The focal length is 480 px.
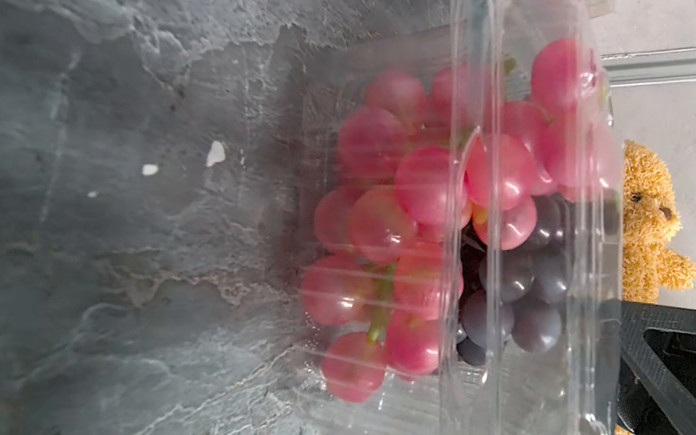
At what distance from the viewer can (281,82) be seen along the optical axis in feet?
0.444

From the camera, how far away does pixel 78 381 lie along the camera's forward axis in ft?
0.318

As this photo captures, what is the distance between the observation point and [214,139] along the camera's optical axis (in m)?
0.118

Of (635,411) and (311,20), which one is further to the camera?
(635,411)

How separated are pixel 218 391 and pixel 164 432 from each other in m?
0.014

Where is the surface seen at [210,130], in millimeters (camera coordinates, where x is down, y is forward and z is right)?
(-19, 117, -30)

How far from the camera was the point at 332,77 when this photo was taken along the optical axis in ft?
0.500

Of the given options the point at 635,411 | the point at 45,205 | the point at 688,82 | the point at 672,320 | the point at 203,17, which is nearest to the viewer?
the point at 45,205

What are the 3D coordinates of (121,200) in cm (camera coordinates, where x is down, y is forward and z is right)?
(-0.3, 10.2, -4.1)

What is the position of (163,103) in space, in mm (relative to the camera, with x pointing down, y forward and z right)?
(-22, 108, -36)

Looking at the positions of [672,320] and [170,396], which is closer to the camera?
[170,396]

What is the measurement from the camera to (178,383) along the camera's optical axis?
11.3 centimetres

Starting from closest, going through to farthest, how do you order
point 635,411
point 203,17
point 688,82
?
point 203,17, point 635,411, point 688,82

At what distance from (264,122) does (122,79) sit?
0.036 meters

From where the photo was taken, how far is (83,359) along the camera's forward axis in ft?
0.320

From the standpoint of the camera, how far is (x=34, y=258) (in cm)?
9.1

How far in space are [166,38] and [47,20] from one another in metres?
0.021

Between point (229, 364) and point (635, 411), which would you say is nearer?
point (229, 364)

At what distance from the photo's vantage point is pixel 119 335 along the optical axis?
10.2 cm

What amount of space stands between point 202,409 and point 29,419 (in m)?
0.034

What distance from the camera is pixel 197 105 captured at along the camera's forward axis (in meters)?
0.115

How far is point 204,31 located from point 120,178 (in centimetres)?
3.7

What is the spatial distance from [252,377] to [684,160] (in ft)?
2.304
